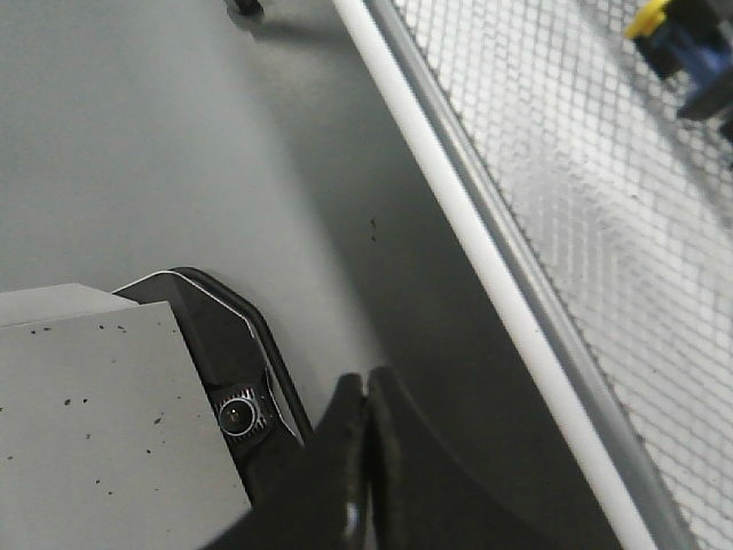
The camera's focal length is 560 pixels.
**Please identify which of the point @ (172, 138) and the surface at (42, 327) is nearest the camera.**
the surface at (42, 327)

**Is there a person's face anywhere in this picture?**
No, there isn't.

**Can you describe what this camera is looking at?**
The view looks over a plain grey surface, with a long pale rail running diagonally beside a light, mesh-textured area. At the lower left is a light panel dotted with small dark holes or specks, next to a black part with a thin white cable. A dark, blurry shape pokes in from the bottom edge, and something blue, yellow and black is partly visible at the upper right.

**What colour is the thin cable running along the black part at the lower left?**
White.

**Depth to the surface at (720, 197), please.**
21.8 cm

